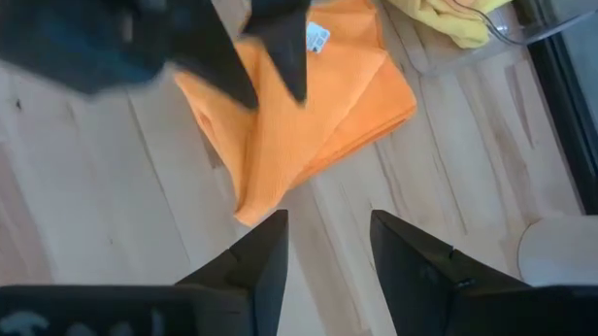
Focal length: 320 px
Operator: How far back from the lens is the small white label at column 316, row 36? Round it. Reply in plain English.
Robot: In this image, the depth of the small white label at column 316, row 36 is roughly 11 inches.
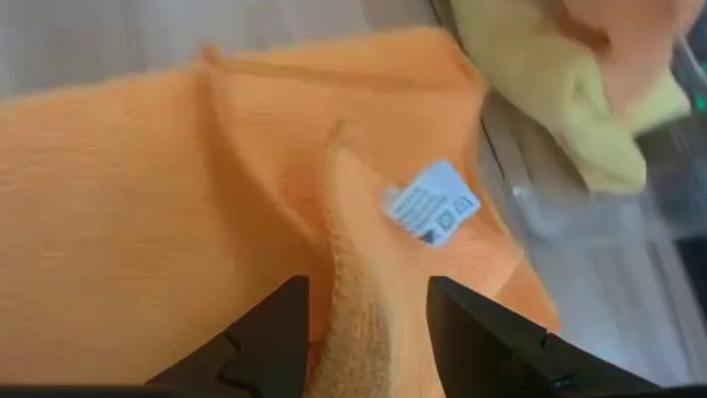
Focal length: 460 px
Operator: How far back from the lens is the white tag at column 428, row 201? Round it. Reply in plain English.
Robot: In this image, the depth of the white tag at column 428, row 201 is roughly 5 inches.
